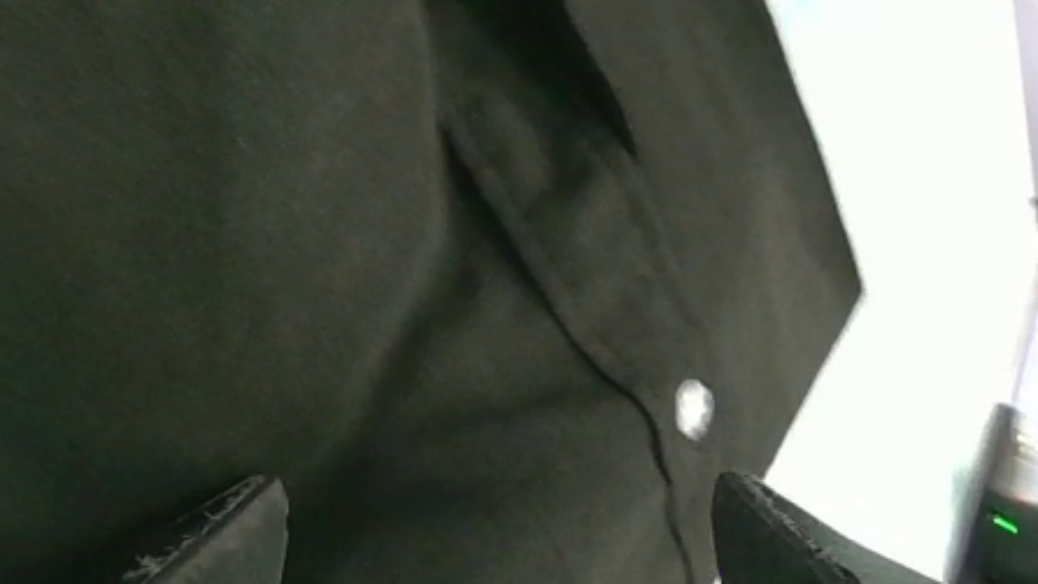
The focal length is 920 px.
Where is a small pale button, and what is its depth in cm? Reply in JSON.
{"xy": [694, 410], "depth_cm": 22.5}
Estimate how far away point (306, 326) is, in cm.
14.1
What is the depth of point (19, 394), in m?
0.11
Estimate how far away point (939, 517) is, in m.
0.51
